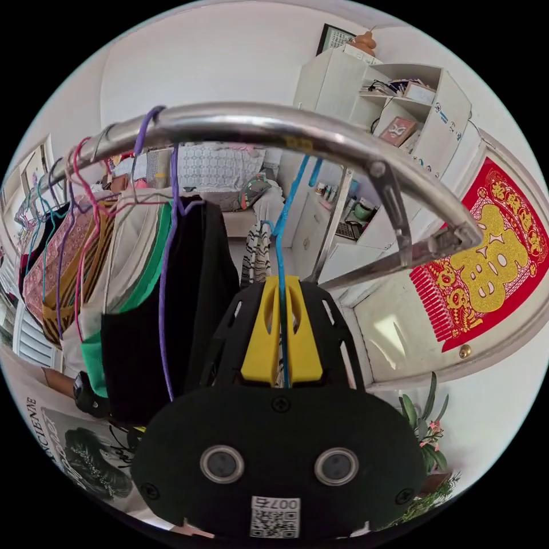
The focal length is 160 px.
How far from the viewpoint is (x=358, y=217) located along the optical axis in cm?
85.4

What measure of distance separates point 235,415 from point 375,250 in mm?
951

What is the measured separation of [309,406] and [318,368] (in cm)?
1.9

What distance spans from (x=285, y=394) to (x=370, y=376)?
134.8cm

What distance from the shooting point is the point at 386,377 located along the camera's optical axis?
831mm

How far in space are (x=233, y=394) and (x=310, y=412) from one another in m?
0.03

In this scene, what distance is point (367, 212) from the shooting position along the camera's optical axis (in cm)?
82.6

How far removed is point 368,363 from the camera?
1.02 metres

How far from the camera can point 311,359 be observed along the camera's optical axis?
63mm

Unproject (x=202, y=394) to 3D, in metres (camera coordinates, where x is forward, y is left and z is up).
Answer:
(0.046, 0.026, -0.041)

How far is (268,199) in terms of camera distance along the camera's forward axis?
1.05 metres

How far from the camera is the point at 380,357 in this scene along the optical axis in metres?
0.92

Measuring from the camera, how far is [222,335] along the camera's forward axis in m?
0.07

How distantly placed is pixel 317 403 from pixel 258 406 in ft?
0.07

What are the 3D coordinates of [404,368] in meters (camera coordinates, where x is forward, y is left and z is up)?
(0.701, -0.784, -0.545)

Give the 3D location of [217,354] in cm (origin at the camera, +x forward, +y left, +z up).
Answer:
(6.6, 2.7, -3.4)

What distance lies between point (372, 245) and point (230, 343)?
2.954 ft

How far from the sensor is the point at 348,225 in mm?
814
